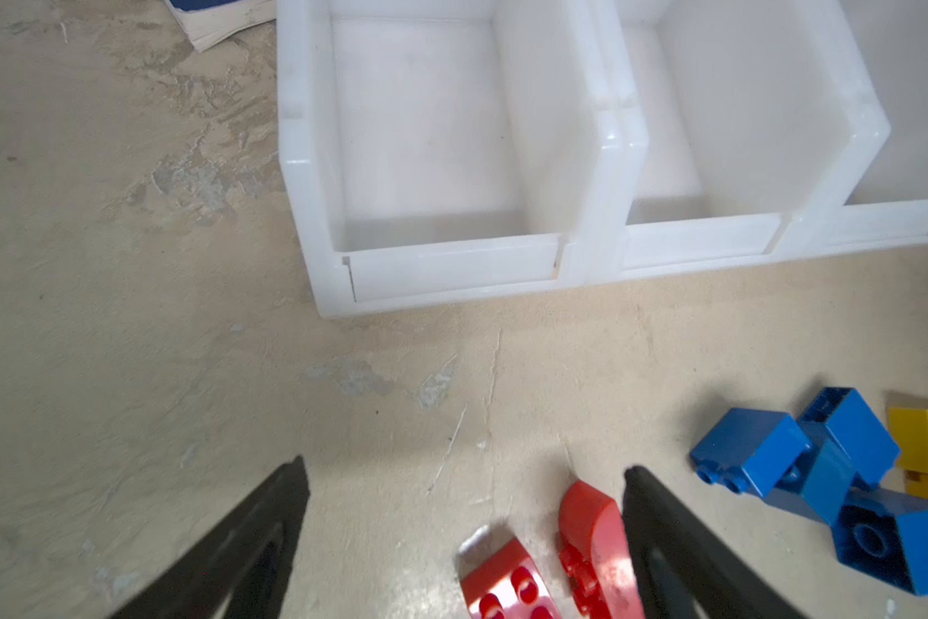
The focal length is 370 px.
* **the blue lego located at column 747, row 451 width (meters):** 0.044
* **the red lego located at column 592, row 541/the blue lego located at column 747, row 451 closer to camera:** red lego
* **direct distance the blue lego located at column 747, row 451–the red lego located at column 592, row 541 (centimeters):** 8.8
